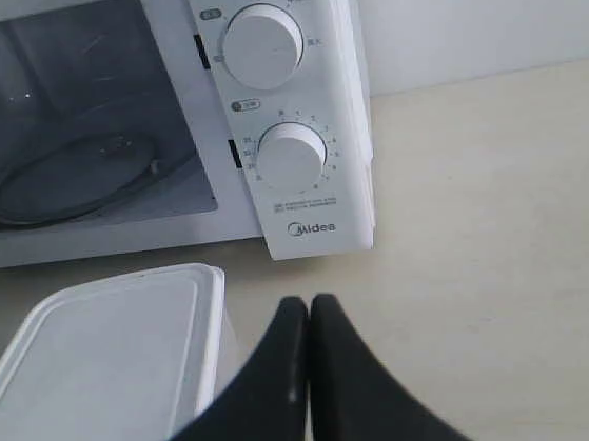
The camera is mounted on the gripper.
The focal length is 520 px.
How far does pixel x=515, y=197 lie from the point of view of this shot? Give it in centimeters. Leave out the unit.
42.6
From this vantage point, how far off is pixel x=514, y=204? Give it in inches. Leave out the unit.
16.5
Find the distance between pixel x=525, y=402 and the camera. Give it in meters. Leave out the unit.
0.282
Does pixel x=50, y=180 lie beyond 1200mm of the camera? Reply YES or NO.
NO
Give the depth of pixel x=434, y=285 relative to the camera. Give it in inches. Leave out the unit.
14.4
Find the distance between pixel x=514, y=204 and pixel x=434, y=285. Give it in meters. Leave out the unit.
0.112
